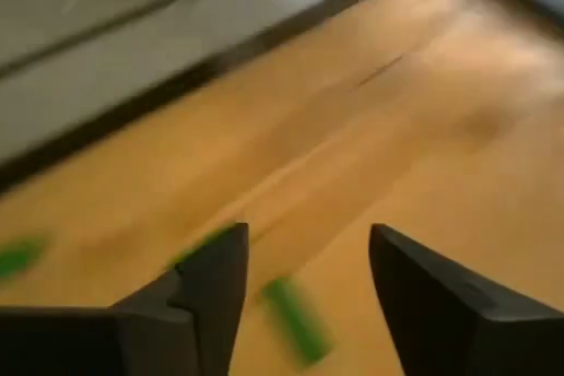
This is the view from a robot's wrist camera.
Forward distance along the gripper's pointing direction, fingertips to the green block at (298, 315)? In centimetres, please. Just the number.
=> 16.6
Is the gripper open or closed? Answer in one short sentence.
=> The gripper is open.
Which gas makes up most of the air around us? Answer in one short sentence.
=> Nitrogen makes up most of the air.
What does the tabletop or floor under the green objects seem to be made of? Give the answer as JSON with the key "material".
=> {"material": "wood"}
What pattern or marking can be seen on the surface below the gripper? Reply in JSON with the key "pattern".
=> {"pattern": "blurry darker and lighter streaks"}
